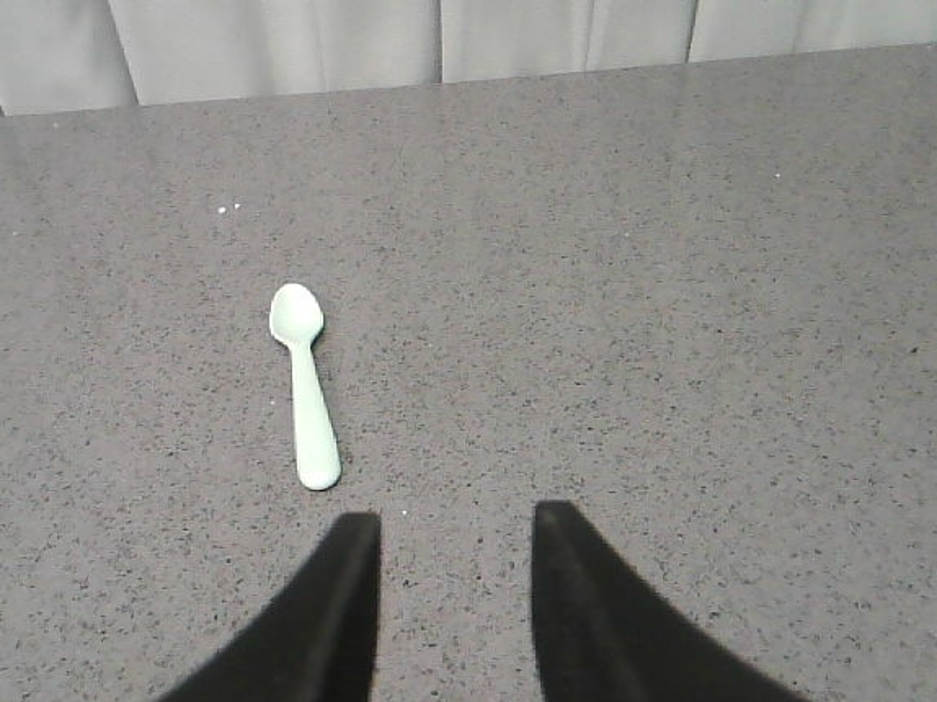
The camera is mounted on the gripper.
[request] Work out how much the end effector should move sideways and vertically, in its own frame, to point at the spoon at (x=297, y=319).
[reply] 0.089 meters to the left, then 0.089 meters down
